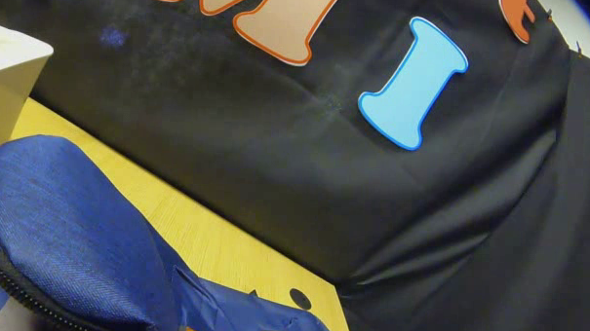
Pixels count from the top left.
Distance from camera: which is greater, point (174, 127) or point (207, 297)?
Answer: point (174, 127)
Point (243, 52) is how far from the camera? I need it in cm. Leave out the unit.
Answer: 52.6
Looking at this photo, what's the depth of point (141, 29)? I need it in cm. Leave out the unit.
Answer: 47.4
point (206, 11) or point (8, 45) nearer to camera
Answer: point (8, 45)
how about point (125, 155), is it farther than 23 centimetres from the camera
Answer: Yes
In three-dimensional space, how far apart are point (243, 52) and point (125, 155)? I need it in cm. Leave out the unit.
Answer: 32.4
